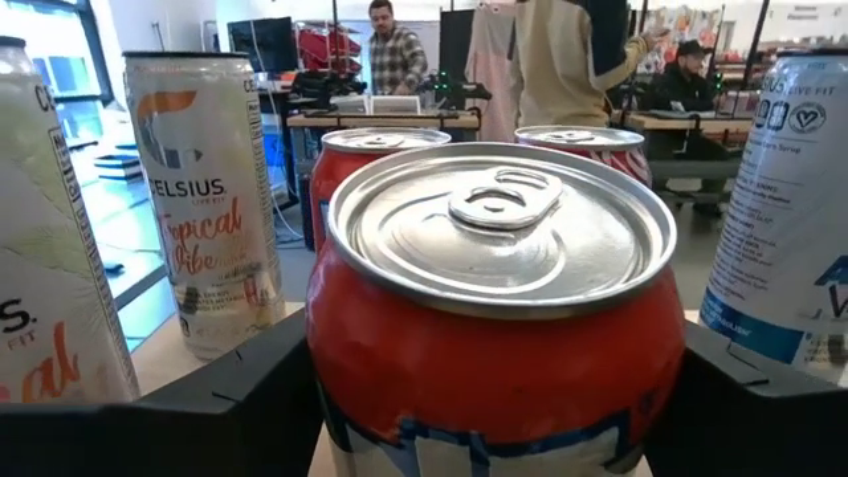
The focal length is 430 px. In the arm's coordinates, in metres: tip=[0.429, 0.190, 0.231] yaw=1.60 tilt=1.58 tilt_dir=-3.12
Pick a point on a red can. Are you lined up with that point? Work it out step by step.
Red can: at (497, 330)
Where the gripper would land if lowered straight down: (466, 316)
Offset right in the image ≈ -0.001 m
Offset up in the image ≈ -0.046 m
Image right, in the arm's axes = (cos(yaw), sin(yaw)) = (cos(1.60), sin(1.60)) = (-0.029, 1.000)
Image up, in the arm's axes = (-sin(yaw), cos(yaw)) = (-1.000, -0.029)
Move = offset right * image right + offset up * image up = -0.001 * (-0.029, 1.000) + (-0.046) * (-1.000, -0.029) = (0.046, 0.000) m
Goal = tip + move = (0.429, 0.190) + (0.046, 0.000) = (0.475, 0.190) m
Length of the move = sqrt(0.046^2 + 0.000^2) = 0.046 m
Lined up (within 0.02 m)? 0.046 >= 0.02, so no
